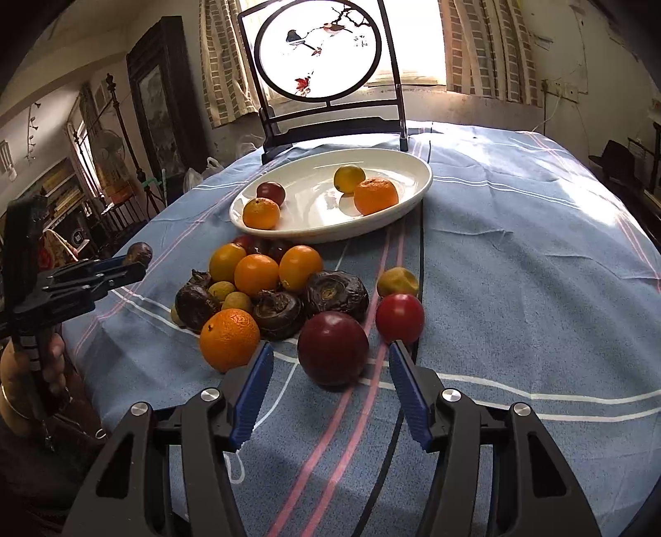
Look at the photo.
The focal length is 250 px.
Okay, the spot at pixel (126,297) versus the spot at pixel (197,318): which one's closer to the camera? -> the spot at pixel (197,318)
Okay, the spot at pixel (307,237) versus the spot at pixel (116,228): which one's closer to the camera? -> the spot at pixel (307,237)
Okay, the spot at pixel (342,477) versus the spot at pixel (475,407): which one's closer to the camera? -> the spot at pixel (475,407)
